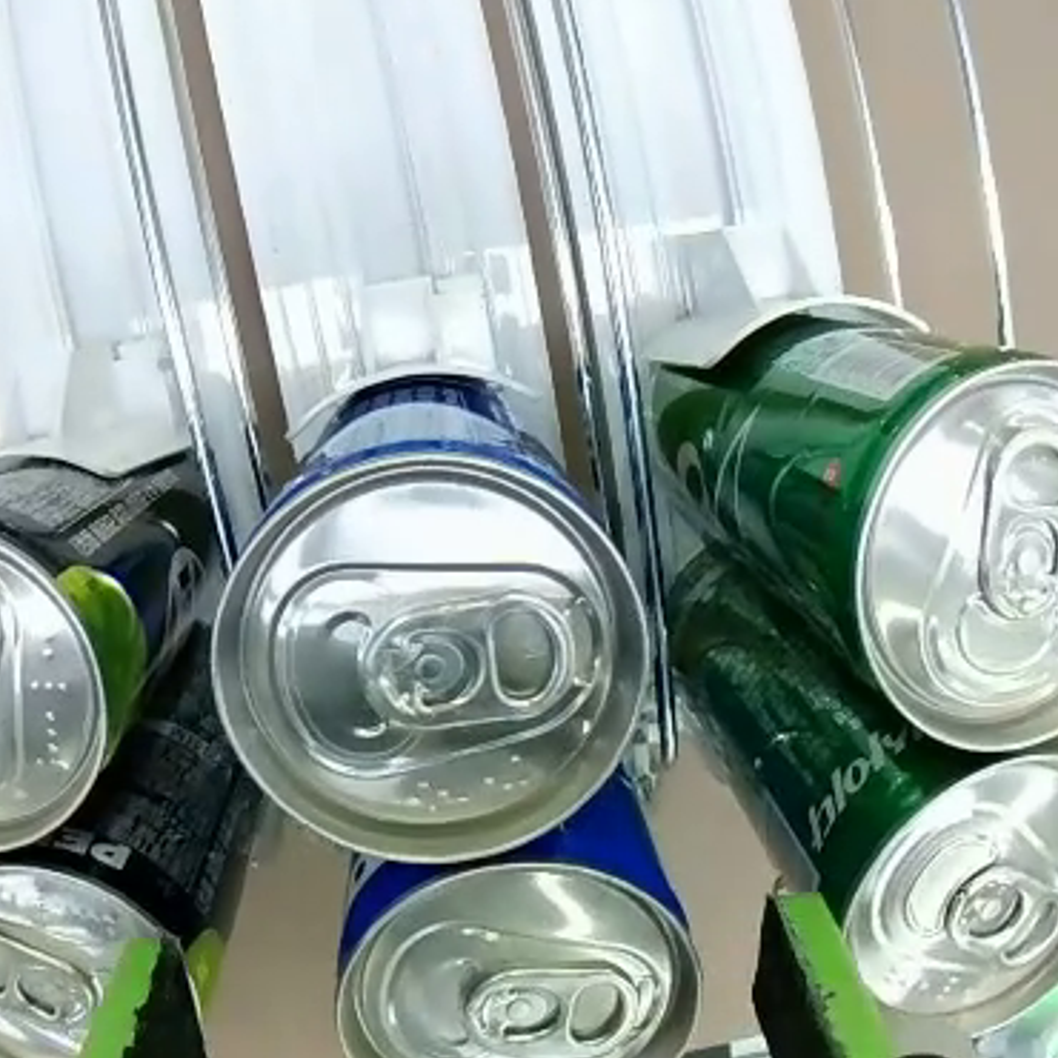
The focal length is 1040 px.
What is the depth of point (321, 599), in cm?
11.8
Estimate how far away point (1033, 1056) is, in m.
0.481
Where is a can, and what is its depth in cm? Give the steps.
Location: (430, 630)
Edge pixels: (244, 757), (587, 514)
Size in pixels = √((587 - 244)² + (757 - 514)²) = 420 px
Real size ≈ 4.9 cm
Distance = focal length × real size / size in pixels = 1040 × 4.9 / 420 = 12.1 cm
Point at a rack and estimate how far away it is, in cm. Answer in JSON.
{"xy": [258, 172], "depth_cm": 22.6}
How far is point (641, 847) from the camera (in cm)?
14.2
